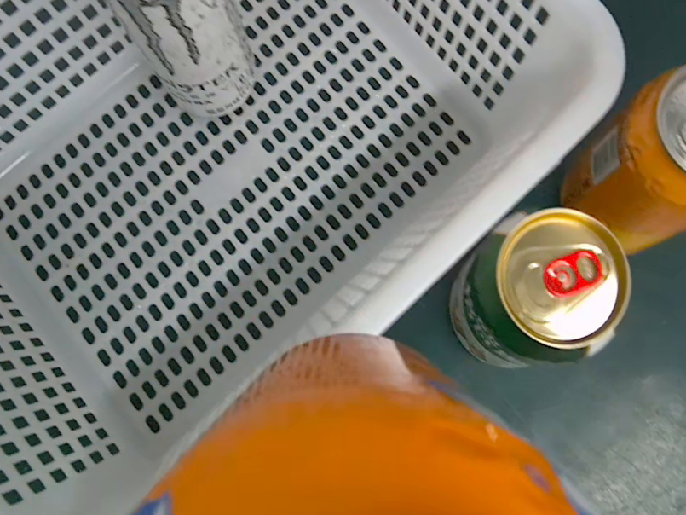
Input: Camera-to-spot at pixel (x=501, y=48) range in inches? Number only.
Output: 11.8
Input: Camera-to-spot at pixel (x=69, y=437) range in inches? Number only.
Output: 11.8
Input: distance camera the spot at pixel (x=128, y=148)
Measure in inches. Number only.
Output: 14.4
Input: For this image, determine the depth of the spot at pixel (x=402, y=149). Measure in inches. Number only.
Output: 14.0
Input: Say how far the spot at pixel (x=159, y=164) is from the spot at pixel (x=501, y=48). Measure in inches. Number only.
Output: 8.4
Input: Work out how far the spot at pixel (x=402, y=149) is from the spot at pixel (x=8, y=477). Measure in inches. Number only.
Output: 10.3
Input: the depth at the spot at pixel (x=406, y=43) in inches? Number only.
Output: 14.0
